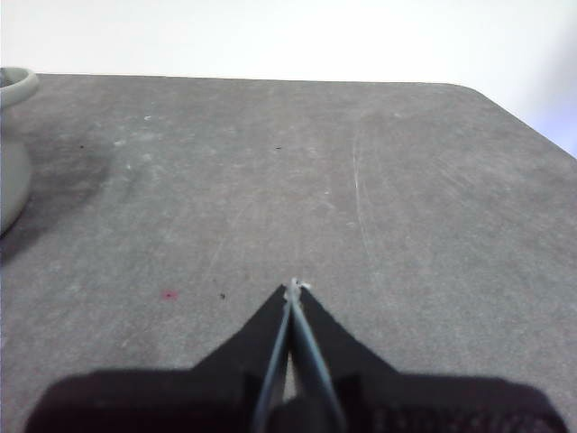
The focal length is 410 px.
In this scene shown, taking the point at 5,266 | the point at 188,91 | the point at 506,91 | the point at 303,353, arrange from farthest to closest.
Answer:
the point at 506,91 → the point at 188,91 → the point at 5,266 → the point at 303,353

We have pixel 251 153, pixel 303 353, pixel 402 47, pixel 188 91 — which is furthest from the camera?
pixel 402 47

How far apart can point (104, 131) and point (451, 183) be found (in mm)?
416

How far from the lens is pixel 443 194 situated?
423 millimetres

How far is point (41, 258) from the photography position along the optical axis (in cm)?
30.6

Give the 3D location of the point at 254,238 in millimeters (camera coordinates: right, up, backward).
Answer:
(-35, -20, -343)

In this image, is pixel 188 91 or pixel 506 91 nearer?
pixel 188 91

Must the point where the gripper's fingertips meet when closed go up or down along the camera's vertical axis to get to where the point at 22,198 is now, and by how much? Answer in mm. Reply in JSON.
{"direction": "up", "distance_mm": 39}

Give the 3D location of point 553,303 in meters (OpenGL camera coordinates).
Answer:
(0.189, -0.065, -0.300)

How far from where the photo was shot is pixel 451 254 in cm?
34.1

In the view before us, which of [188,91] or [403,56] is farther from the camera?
[403,56]

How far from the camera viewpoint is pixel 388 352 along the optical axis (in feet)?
0.839

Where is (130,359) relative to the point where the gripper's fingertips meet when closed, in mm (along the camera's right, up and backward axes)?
(-97, -59, -107)

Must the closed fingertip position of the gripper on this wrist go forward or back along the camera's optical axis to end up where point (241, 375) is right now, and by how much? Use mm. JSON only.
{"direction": "back", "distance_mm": 76}

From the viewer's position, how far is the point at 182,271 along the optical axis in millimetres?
304

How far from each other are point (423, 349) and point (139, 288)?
0.197 m

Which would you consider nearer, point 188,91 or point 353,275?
point 353,275

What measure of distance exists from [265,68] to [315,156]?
0.303 metres

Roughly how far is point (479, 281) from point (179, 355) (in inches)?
8.84

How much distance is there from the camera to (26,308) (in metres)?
0.266

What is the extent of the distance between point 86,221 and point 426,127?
17.81 inches

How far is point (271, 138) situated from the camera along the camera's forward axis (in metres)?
0.519

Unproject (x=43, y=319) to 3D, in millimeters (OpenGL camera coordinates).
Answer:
(-160, -67, -260)

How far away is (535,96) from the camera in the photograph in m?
0.776

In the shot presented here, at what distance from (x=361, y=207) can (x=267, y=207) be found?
91 mm

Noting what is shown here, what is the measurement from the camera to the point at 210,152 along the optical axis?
476 millimetres

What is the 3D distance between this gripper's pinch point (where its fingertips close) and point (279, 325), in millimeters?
35
